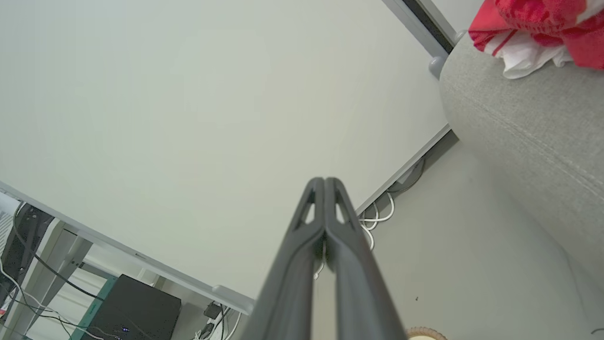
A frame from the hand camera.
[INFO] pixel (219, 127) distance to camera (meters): 0.740
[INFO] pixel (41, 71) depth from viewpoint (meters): 0.667
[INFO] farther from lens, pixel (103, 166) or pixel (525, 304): pixel (103, 166)
